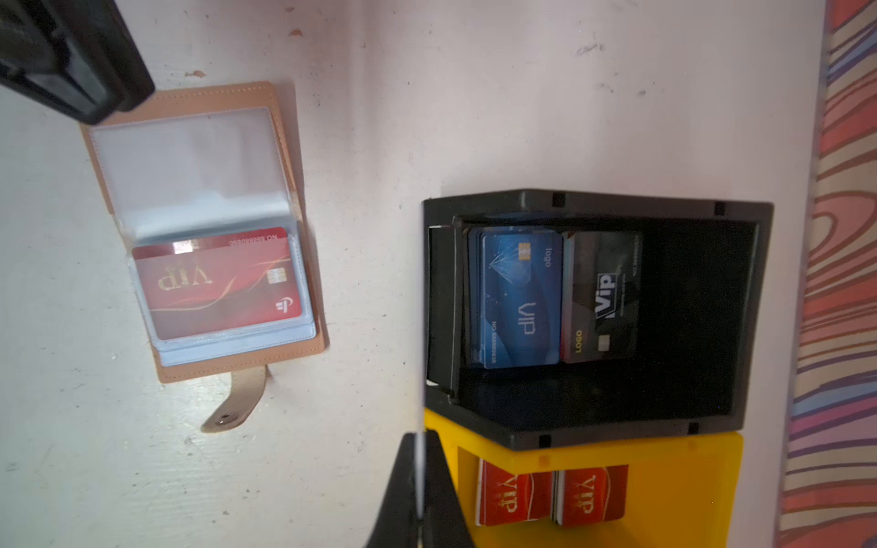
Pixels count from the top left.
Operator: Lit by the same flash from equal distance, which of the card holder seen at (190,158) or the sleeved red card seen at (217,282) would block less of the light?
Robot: the sleeved red card
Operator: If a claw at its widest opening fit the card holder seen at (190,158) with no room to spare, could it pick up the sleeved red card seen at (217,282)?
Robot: yes
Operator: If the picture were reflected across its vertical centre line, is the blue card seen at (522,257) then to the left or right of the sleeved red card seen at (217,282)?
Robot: left
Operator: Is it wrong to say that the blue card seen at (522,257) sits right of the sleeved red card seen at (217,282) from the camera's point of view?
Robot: no
